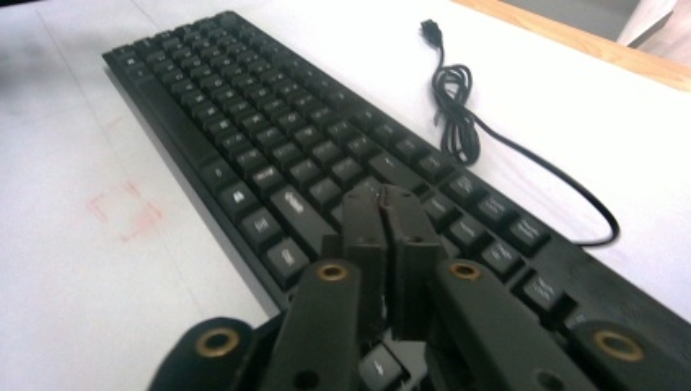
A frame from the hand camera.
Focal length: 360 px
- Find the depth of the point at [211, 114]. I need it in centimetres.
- about 23.6 cm
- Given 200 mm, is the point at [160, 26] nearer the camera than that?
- no
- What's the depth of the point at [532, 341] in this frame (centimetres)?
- about 5.3 cm
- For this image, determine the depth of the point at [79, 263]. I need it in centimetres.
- about 18.5 cm
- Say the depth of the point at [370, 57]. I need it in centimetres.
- about 32.4 cm
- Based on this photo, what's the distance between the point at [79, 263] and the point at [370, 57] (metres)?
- about 0.269 m
